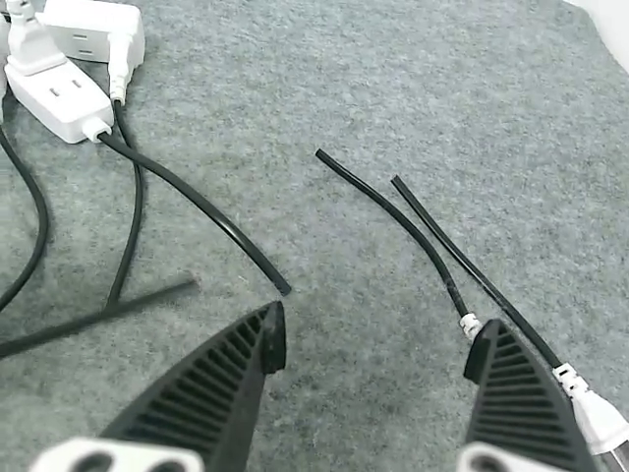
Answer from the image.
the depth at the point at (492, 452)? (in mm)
Around 75 millimeters.
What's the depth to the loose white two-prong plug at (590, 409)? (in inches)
Around 7.4 inches.
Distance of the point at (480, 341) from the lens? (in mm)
Around 114 millimeters.
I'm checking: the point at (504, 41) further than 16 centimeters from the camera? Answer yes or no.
Yes.
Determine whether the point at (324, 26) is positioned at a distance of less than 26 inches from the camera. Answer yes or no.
Yes.
